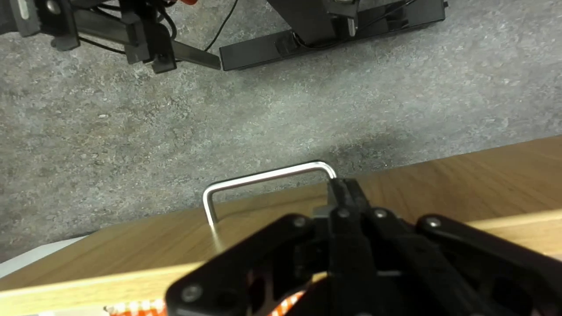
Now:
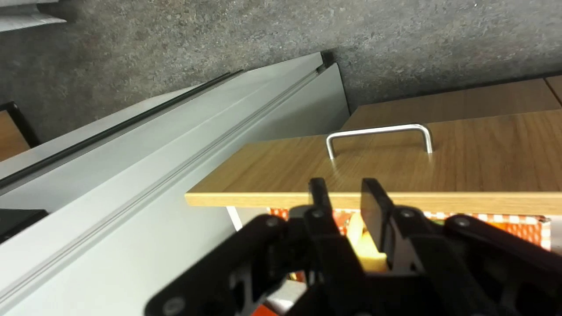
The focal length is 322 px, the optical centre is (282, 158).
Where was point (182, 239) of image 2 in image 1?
out of view
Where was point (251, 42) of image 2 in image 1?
[175, 185]
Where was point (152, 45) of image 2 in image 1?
[58, 183]
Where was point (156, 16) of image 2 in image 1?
[68, 154]
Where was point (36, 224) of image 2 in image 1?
out of view
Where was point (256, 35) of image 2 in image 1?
[181, 179]
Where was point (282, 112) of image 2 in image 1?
hidden
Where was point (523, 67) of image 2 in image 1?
hidden
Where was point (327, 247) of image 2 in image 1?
on the gripper
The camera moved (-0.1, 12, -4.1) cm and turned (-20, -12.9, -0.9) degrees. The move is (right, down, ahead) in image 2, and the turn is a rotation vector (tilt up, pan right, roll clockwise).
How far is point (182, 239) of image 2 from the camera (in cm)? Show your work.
Same point in image 1: out of view, so can't triangulate
Depth by eye ≈ 48.8 cm
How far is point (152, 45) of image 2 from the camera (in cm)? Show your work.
Same point in image 1: (58, 183)
Lens distortion: small
Without the rotation = (58, 183) rotated by (20, 12.9, 0.9) degrees = (148, 69)
Disparity in y = 69 − 45 = 24 px
Pixels from centre = 69 − 158 = -89 px
Depth = (focal length × move down − pixels from centre × move ahead) / disparity = (322 × 12 − (-89) × (-4.1)) / 24 = (3864 − 364.9) / 24 = 3499.1 / 24 = 145.8 cm
